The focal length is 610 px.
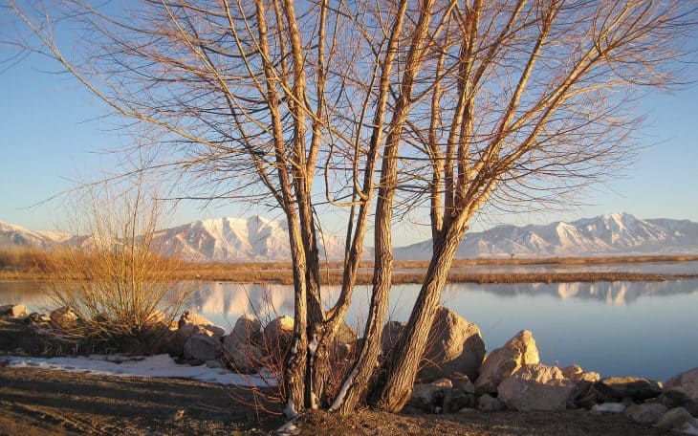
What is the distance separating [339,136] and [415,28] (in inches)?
59.6

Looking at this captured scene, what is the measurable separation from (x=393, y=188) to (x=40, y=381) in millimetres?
5164

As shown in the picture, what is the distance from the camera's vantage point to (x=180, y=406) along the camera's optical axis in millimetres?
6273

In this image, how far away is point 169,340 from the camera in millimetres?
10500

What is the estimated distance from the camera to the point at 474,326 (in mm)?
9008

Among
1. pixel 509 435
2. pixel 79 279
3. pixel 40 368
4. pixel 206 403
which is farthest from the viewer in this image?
pixel 79 279

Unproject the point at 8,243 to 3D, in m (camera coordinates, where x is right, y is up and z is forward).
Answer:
(-24.49, -1.82, 43.66)

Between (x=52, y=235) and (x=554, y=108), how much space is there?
10097mm

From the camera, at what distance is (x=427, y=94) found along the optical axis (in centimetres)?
609

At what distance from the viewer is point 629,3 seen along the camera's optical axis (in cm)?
589

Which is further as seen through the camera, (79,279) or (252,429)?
(79,279)

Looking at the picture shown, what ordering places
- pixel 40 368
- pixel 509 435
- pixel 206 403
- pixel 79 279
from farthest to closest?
pixel 79 279, pixel 40 368, pixel 206 403, pixel 509 435

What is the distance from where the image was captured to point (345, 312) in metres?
5.82

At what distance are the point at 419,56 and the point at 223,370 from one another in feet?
17.4

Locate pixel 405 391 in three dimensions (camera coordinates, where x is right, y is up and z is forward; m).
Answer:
(0.58, -1.75, 6.14)

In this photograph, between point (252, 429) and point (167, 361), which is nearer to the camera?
point (252, 429)

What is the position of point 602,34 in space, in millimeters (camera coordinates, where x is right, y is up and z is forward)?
(2412, 1740, 5773)

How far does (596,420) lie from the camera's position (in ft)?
19.6

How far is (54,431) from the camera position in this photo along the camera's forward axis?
5691mm

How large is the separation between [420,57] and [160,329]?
25.3ft

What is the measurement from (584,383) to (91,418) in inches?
208

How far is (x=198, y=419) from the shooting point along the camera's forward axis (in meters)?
5.83

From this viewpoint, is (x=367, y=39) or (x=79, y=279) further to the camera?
(x=79, y=279)
